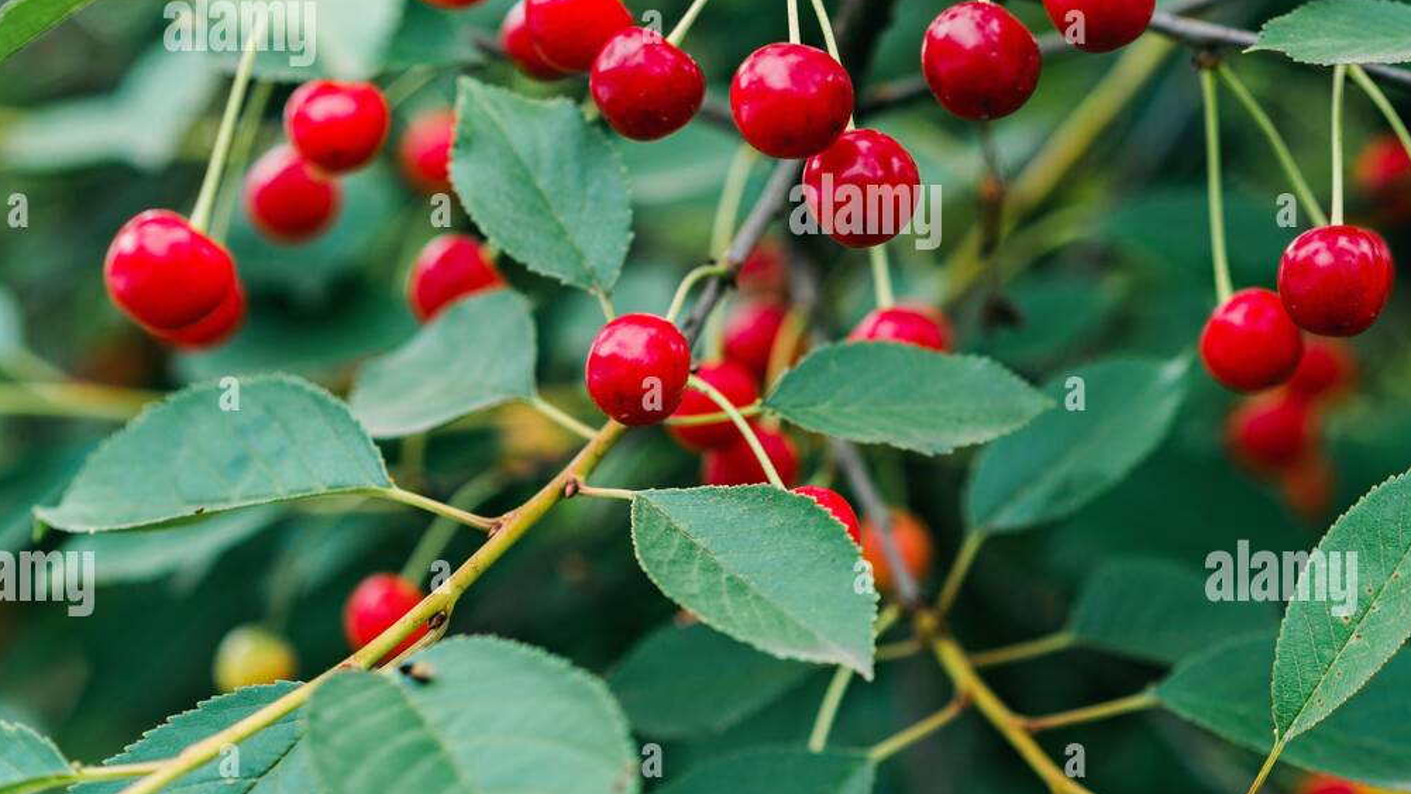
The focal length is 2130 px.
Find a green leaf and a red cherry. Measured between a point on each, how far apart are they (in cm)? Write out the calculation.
Green leaf: at (1366, 727), depth ~ 31.7 cm
Red cherry: at (167, 270), depth ~ 31.6 cm
Difference in the image plane ~ 19.1 cm
Depth difference = 31.7 - 31.6 = 0.1 cm
Total distance = sqrt(difference in the image plane**2 + depth difference**2) = sqrt(19.1**2 + 0.1**2) = 19.1 cm
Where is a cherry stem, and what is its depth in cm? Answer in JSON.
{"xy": [1214, 186], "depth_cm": 34.3}
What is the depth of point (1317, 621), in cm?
27.1
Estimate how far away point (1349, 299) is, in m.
0.296
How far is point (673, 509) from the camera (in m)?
0.268
